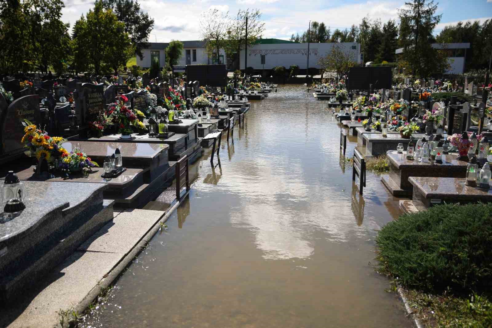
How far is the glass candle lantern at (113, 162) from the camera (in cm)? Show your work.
Edge pixels: (112, 153), (115, 170)
True span ≈ 32.7 cm
Span in the image = √((115 - 112)² + (170 - 153)²) = 17 px
Focal length ≈ 440 px
Distance from the camera = focal length × true span / span in the image = 440 × 32.7 / 17 = 846.4 cm
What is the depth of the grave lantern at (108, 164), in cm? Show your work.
Edge pixels: (107, 156), (108, 173)
True span ≈ 32.0 cm
Span in the image = √((108 - 107)² + (173 - 156)²) = 17 px
Distance from the camera = focal length × true span / span in the image = 440 × 32.0 / 17 = 828.2 cm
